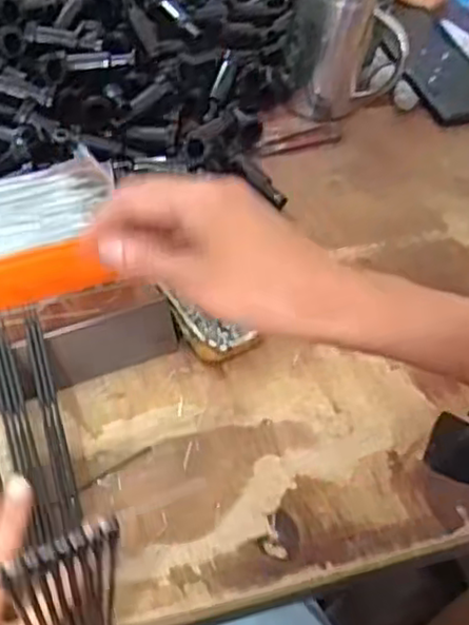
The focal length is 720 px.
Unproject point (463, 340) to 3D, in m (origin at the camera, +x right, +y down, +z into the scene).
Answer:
(0.101, 0.015, 0.340)

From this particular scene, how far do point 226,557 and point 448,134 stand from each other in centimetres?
49.0

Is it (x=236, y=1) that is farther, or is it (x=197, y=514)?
(x=236, y=1)

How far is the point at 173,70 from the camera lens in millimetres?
671

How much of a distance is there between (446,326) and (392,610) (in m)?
0.979

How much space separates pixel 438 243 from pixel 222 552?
341 mm

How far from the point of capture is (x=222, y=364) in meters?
0.521

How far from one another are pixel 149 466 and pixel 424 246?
31.5 cm

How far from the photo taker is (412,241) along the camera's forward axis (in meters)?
0.640

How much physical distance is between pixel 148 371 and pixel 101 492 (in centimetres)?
10.1

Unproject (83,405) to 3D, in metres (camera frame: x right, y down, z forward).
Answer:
(-0.102, 0.063, 0.478)

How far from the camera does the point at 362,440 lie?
50.1 centimetres

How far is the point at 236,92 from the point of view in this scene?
701 millimetres

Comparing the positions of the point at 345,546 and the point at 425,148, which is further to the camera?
the point at 425,148

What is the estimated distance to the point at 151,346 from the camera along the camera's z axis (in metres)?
0.514

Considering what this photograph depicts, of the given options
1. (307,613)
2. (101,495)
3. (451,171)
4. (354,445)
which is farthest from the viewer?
(451,171)

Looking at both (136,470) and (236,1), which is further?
(236,1)

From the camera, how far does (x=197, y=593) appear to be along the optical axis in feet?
1.330

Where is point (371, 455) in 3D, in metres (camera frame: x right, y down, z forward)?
(0.092, 0.098, 0.493)

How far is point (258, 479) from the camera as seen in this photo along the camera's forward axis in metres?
0.465

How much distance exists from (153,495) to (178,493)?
0.016 meters

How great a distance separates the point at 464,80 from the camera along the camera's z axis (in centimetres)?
89.9

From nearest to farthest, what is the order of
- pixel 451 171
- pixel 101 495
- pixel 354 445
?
pixel 101 495, pixel 354 445, pixel 451 171
